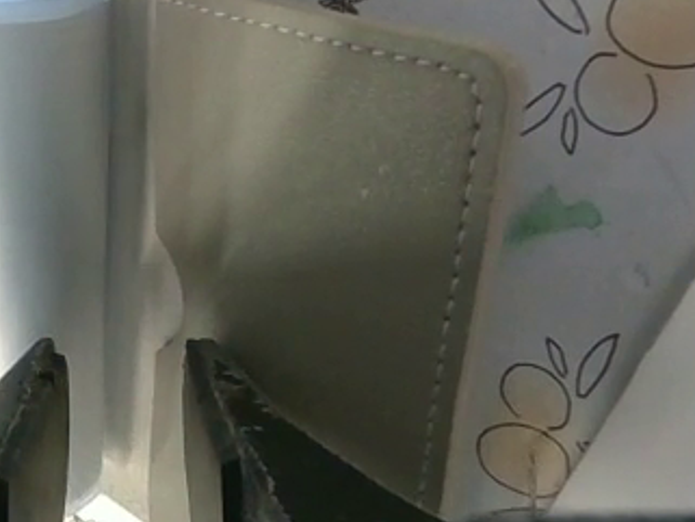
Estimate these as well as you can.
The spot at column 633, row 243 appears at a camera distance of 123 millimeters.
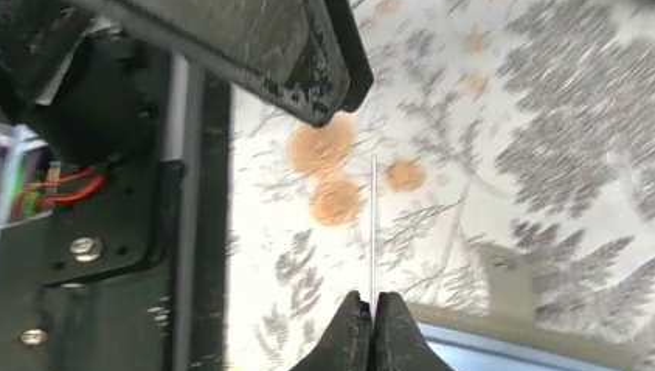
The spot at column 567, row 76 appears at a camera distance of 349 millimeters.
